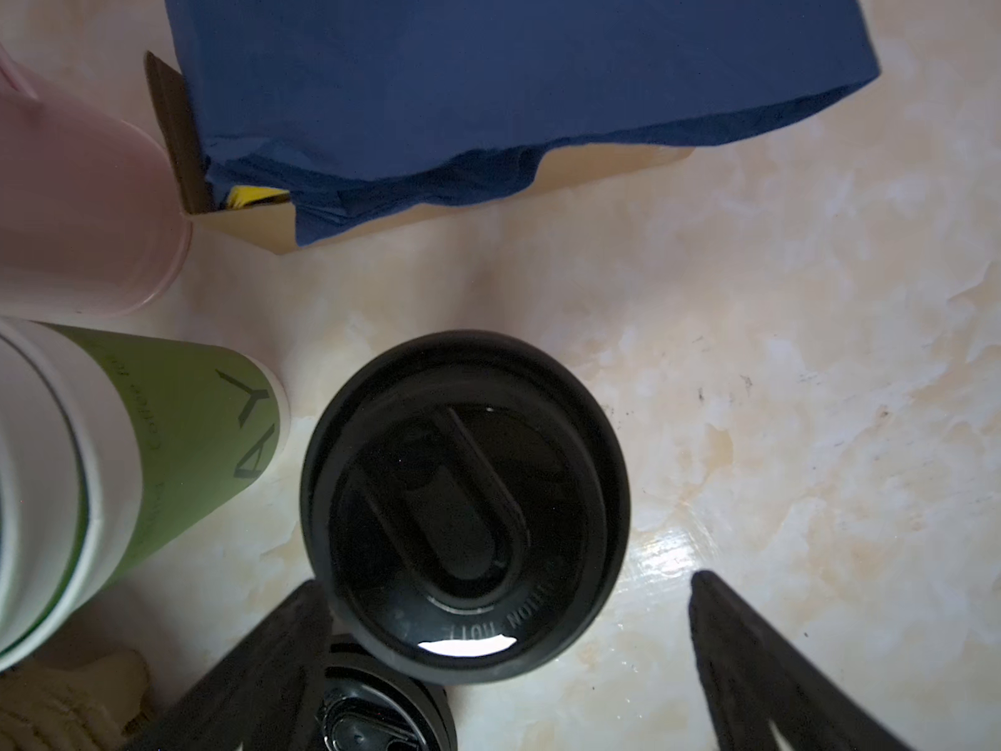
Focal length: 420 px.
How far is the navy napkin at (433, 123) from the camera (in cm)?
13.1
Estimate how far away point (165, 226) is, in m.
0.197
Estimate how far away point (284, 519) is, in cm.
21.1
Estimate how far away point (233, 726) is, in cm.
6.5
